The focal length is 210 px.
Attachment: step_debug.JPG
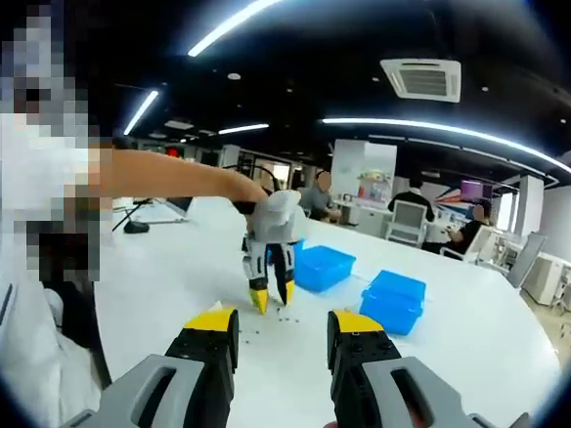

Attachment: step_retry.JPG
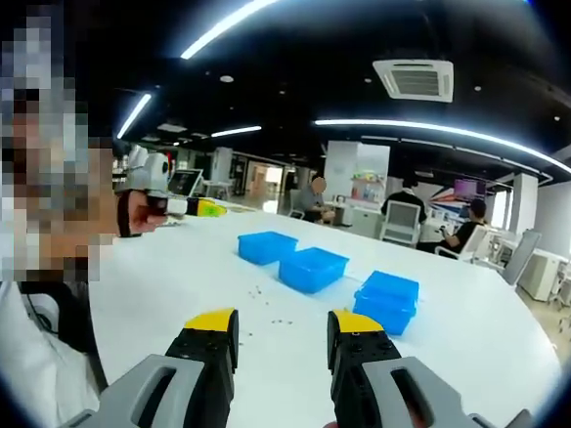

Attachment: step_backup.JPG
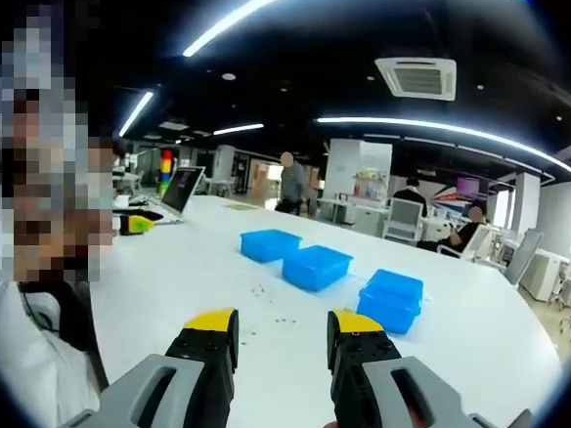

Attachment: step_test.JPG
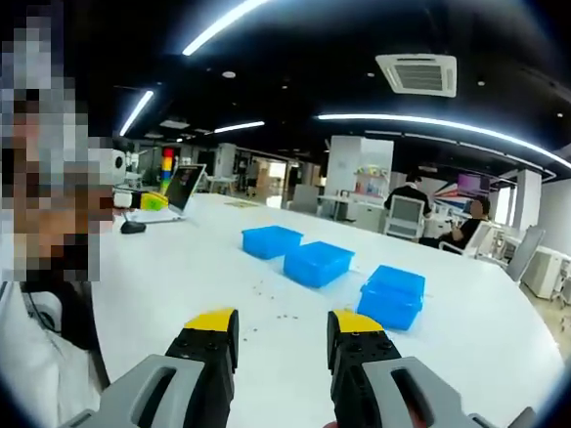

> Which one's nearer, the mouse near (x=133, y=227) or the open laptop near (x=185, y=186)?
the mouse
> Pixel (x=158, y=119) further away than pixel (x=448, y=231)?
yes
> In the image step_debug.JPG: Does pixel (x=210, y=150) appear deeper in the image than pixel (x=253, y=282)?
yes
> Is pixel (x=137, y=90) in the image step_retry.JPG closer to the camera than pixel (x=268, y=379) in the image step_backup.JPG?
no
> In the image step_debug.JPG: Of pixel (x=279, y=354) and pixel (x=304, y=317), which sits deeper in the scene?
pixel (x=304, y=317)
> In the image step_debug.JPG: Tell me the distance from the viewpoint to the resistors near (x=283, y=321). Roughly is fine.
~13 inches
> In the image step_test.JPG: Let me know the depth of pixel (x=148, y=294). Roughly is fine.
~12 inches
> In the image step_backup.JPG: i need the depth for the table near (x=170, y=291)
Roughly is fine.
~13 inches
